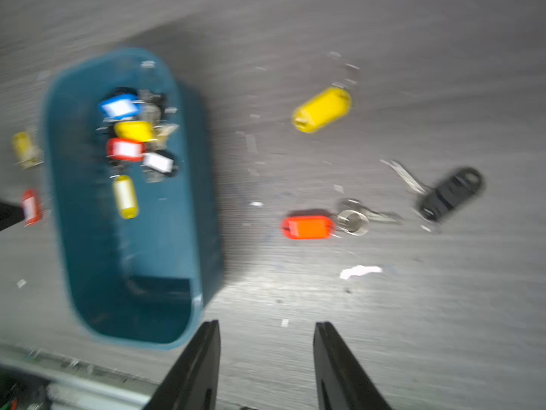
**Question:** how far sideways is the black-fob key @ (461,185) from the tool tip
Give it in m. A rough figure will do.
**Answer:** 0.14 meters to the right.

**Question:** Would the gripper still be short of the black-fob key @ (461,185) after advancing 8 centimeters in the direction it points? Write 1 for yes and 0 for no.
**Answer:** 1

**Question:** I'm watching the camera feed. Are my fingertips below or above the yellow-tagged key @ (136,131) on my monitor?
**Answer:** Below.

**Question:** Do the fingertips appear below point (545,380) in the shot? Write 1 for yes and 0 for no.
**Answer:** 0.

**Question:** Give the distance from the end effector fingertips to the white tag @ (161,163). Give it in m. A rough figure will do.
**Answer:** 0.23 meters.

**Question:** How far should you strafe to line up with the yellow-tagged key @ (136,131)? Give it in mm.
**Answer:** 151 millimeters to the left.

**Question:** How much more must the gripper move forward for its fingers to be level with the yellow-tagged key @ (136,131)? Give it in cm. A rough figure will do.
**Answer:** 21 centimeters.

